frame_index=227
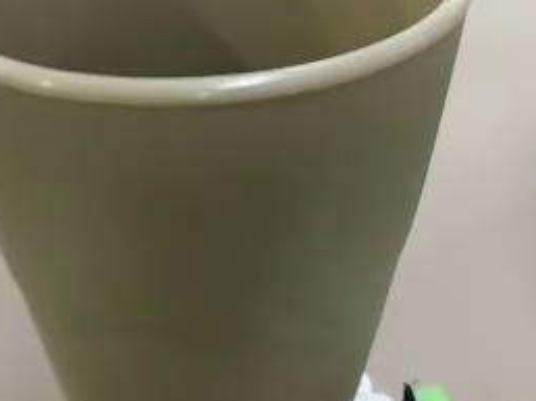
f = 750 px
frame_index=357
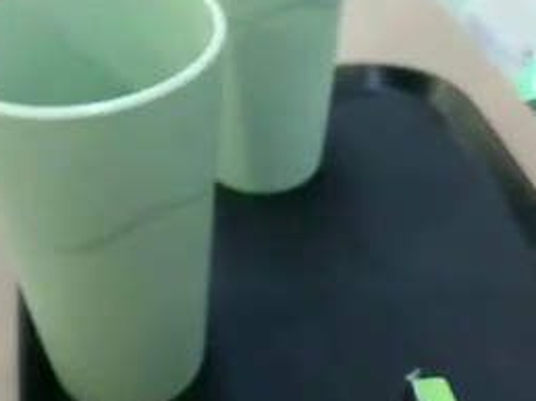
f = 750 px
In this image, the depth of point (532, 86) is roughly 28.7 inches.
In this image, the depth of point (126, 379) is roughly 11.0 inches.
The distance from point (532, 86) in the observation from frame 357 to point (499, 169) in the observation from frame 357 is 14.3 inches.
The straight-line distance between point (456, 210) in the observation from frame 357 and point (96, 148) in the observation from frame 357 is 9.8 inches.
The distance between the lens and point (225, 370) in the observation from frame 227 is 4.6 inches.
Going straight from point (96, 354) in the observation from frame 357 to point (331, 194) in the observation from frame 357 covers 6.9 inches.
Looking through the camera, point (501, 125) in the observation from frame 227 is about 13.8 inches away.
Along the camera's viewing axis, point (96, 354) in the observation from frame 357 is 10.4 inches out.
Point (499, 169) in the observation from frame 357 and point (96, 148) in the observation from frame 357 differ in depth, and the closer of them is point (96, 148) in the observation from frame 357.
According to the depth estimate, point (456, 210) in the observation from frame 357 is 15.5 inches from the camera.
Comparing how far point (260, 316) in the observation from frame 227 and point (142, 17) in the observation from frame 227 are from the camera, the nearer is point (260, 316) in the observation from frame 227.
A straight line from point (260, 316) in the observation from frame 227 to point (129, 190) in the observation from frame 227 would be 1.2 inches long.
